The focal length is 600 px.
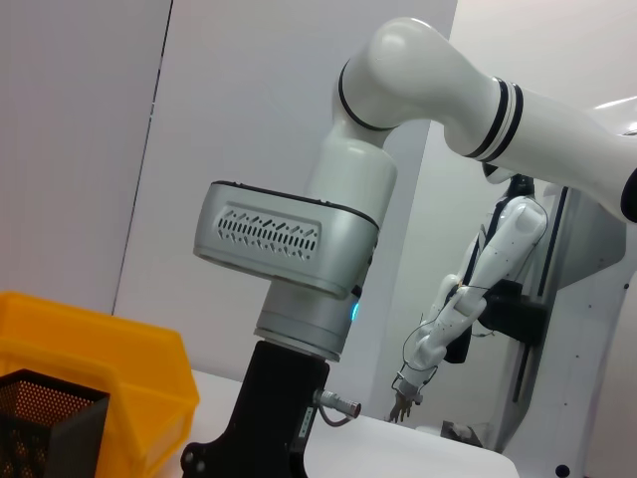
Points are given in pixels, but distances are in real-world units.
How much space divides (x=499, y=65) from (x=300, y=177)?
1.79 meters

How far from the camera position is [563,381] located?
2.20m

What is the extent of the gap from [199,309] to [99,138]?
0.963 ft

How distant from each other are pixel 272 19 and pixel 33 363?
0.61 meters

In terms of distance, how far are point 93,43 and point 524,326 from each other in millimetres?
2018

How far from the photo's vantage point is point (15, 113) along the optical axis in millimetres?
625

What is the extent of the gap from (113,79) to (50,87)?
14.0cm

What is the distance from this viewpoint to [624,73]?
7.801 ft

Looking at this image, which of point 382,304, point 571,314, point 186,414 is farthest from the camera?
point 571,314

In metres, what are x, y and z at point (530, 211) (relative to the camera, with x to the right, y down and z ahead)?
(0.766, -0.107, 2.143)

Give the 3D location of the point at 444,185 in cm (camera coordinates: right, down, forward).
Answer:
(56.4, -24.0, 258.6)

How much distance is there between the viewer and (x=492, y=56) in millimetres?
2411

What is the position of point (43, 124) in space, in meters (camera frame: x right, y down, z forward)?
(-0.296, -0.129, 0.676)

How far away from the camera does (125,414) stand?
17.92 inches

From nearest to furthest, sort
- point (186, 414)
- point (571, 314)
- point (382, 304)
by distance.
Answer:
point (186, 414) → point (382, 304) → point (571, 314)

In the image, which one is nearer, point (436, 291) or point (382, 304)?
point (382, 304)

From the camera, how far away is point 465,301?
87.29 inches

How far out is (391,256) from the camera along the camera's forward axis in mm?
881

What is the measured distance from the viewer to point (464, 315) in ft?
7.27

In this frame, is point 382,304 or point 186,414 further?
point 382,304

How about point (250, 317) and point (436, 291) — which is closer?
point (250, 317)

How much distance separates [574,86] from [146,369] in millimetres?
2264

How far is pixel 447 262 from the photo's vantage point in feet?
8.54
